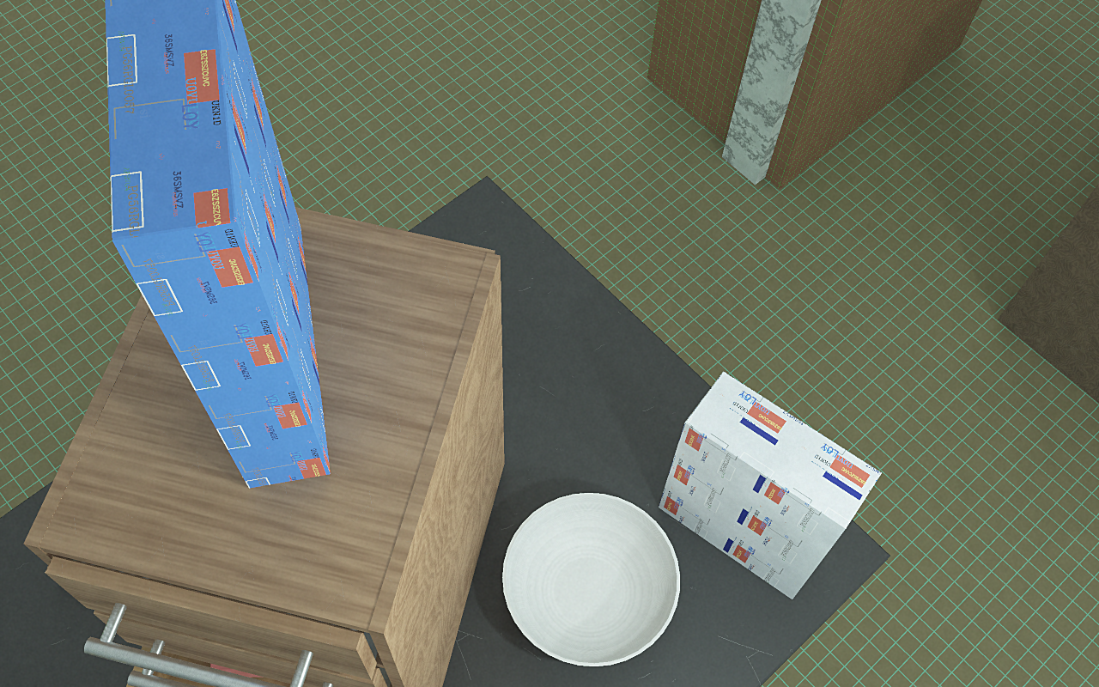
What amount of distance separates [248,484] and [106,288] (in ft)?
5.431

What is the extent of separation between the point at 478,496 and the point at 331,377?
28.3 cm

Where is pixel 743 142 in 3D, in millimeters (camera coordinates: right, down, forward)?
(391, -405, 2348)

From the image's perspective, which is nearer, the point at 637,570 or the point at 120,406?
the point at 120,406

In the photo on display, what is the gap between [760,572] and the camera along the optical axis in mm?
1140

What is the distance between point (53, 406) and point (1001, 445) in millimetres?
1743

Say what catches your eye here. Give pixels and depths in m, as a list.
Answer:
- bowl (591, 580): 1.141 m

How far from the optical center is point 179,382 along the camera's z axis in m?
0.795

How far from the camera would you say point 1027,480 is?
2.119 metres

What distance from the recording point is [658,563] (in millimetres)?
1127

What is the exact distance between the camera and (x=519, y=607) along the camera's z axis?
1101mm

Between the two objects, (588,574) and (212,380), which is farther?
(588,574)

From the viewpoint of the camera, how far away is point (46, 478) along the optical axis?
2.071 m

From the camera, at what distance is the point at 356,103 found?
8.163 feet

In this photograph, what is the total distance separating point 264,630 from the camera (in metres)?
0.738

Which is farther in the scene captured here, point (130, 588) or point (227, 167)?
point (130, 588)

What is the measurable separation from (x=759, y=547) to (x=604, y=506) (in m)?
0.154

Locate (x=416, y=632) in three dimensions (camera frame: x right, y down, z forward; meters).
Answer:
(-0.097, 0.212, 0.855)
